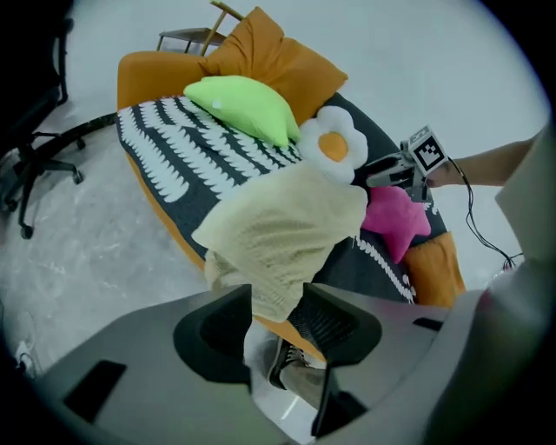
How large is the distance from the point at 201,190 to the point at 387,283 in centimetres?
51.2

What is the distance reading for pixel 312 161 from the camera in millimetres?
431

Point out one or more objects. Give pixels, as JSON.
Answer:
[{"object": "shorts", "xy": [286, 227]}]

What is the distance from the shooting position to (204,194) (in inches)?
7.73

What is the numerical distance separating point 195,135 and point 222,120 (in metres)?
0.124

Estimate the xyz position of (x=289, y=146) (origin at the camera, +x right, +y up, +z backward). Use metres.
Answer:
(0.044, 0.247, -0.408)

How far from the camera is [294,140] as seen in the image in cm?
45.3

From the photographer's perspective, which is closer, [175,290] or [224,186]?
[224,186]

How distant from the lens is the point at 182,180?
190 millimetres

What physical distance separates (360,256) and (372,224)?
6.18 inches

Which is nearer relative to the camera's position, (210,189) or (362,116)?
(210,189)

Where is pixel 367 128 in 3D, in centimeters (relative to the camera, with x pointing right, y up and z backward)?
(37.0, 37.2, -40.4)

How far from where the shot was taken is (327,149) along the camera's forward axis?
1.509 feet

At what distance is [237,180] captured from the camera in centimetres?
22.9

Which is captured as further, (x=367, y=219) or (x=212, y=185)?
(x=367, y=219)

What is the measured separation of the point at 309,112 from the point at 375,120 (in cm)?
32.8

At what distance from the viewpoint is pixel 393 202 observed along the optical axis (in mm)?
366

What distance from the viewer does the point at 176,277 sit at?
376 mm
